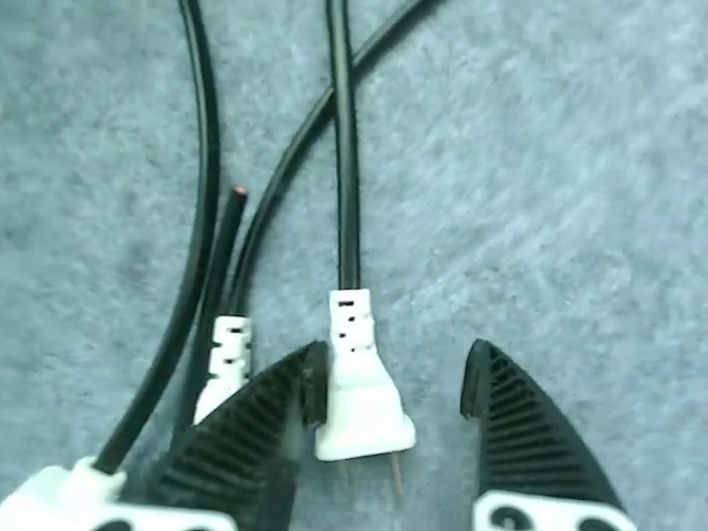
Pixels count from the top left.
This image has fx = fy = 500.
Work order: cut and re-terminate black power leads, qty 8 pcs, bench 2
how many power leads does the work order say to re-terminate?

The work order calls for 8 pcs.

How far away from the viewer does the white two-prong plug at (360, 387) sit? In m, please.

0.112 m

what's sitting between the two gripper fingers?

a white plug with two prongs

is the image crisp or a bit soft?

a bit soft and blurry

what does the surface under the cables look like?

mottled blue-grey

